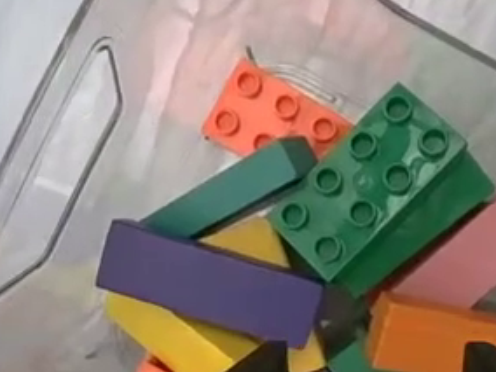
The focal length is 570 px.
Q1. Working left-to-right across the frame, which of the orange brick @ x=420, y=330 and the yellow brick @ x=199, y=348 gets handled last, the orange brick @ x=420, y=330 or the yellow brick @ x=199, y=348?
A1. The orange brick

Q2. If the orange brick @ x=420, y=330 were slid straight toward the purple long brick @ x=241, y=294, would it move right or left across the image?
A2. Left

